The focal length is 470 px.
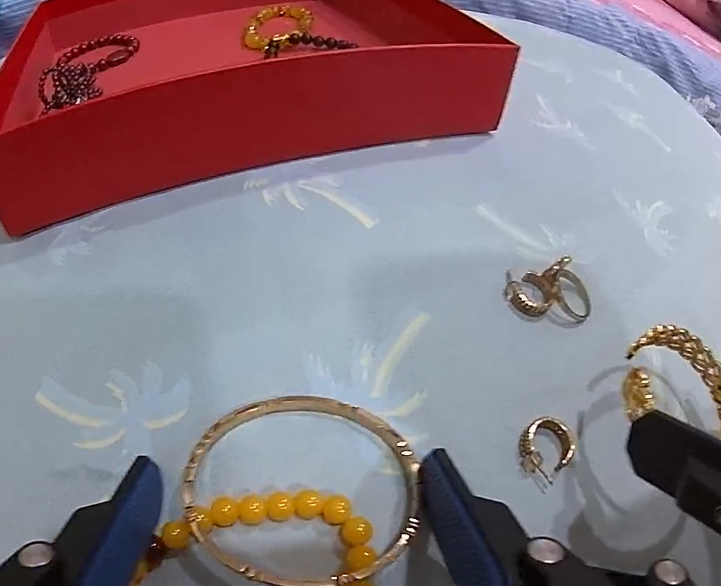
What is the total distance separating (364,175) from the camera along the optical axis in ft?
0.64

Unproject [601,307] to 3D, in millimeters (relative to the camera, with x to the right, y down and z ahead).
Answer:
(96, 4, 167)

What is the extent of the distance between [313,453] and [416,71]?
0.15 meters

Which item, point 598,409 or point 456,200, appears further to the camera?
point 456,200

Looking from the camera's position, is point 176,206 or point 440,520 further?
point 176,206

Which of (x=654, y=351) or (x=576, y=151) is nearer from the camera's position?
(x=654, y=351)

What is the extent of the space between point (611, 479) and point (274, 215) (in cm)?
15.1

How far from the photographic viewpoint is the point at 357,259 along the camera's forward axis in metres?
0.17

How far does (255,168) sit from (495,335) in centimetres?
11.7

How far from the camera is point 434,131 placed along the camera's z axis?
21.4 centimetres

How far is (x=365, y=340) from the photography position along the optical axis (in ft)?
0.48

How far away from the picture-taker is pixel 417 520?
0.11m

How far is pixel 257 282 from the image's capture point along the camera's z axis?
15.4 cm

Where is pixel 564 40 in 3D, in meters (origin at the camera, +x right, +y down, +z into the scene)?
(0.204, -0.242, 0.374)

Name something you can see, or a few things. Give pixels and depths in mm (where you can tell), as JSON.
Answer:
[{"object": "small gold hoop earring", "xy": [543, 447]}, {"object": "red shallow cardboard box", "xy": [257, 116], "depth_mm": 169}, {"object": "dark beaded strand", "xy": [84, 69]}, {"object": "thin gold bangle", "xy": [298, 492]}]

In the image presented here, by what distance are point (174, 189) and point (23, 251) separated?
0.07m

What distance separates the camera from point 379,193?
0.19m

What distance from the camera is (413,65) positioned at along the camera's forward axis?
17.9 cm
